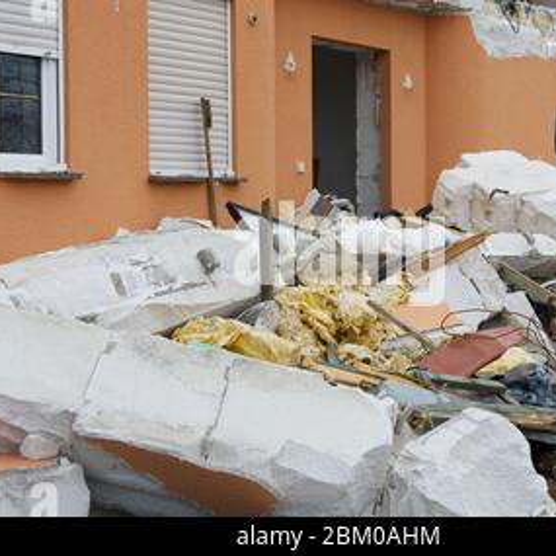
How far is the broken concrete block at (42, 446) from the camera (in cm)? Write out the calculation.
Endpoints: (19, 445), (60, 447)
Physical size ≈ 17.3 cm
Size in pixels = √((60 − 19)² + (447 − 445)²) = 41 px
Focal length ≈ 1230 px
Depth = focal length × physical size ÷ size in pixels = 1230 × 17.3 ÷ 41 = 519.0 cm
